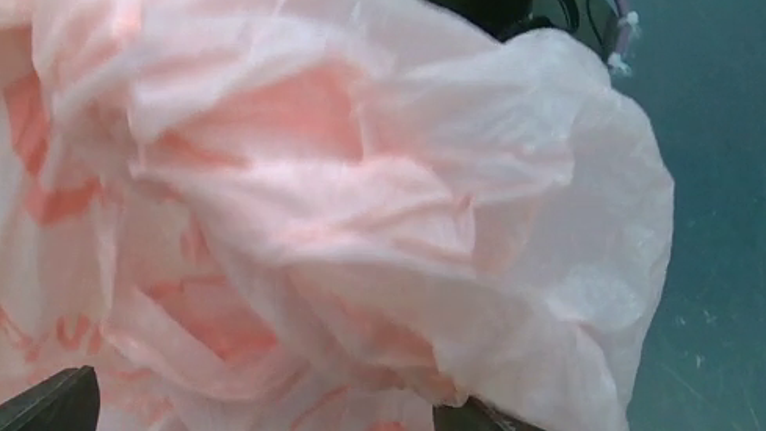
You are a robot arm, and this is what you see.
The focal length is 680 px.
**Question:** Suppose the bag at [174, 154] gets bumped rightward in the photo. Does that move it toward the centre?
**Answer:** Yes.

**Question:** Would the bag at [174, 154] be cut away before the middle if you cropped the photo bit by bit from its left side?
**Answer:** Yes.

